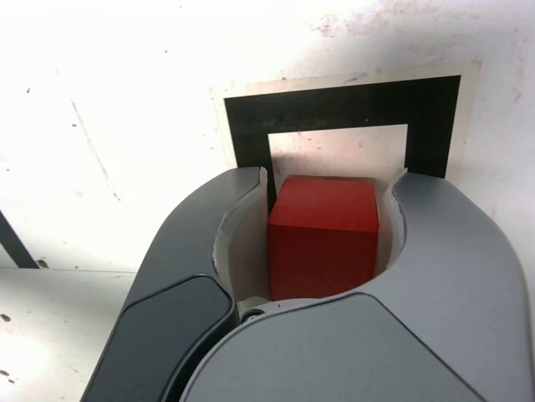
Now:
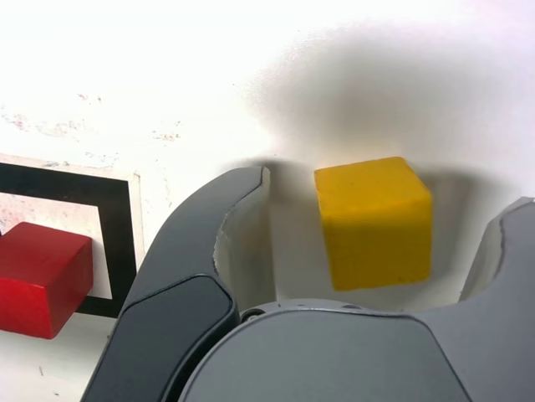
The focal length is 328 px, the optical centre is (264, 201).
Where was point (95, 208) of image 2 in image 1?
[404, 126]
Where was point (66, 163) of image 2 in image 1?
[377, 70]
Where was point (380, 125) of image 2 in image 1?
out of view
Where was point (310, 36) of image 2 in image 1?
out of view
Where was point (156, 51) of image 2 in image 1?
out of view
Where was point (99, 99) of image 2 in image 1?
out of view
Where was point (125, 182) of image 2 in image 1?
[457, 78]
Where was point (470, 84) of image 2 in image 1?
out of view
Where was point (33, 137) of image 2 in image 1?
[341, 43]
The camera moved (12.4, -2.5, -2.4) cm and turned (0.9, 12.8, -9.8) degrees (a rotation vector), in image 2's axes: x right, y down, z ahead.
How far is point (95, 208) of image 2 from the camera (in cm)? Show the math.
Match in image 1: (404, 126)
Lens distortion: small
With the camera's turn undone = (404, 126) rotated by (-0.9, -12.8, 9.8) degrees = (333, 153)
Parallax in x = 333 - 95 = 238 px
Pixels from centre = 333 - 264 = 69 px
Depth = (focal length · move right - pixels from centre · move ahead) / parallax = (328 · 12.4 - 69 · (-2.4)) / 238 = (4067.2 - (-165.6)) / 238 = 4232.8 / 238 = 17.8 cm
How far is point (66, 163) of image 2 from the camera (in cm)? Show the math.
Match in image 1: (377, 70)
Lens distortion: small
With the camera's turn undone = (377, 70) rotated by (-0.9, -12.8, 9.8) degrees = (318, 97)
Parallax in x = 318 - 66 = 252 px
Pixels from centre = 318 - 264 = 54 px
Depth = (focal length · move right - pixels from centre · move ahead) / parallax = (328 · 12.4 - 54 · (-2.4)) / 252 = (4067.2 - (-129.6)) / 252 = 4196.8 / 252 = 16.7 cm
